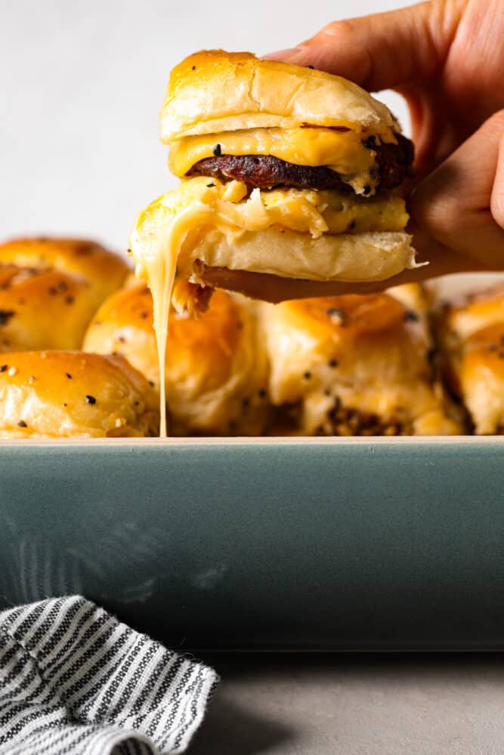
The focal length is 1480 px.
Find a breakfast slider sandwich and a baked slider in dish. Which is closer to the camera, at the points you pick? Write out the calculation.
Breakfast slider sandwich: pixel (272, 183), depth ≈ 34.4 cm
Baked slider in dish: pixel (356, 367), depth ≈ 45.2 cm
Depths: 34.4 < 45.2
Answer: breakfast slider sandwich
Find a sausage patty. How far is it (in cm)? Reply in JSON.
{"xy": [307, 174], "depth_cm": 34.4}
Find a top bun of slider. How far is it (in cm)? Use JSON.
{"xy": [262, 97], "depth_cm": 34.4}
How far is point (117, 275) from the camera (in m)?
0.528
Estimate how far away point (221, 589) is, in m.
0.343
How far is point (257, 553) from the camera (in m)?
0.339
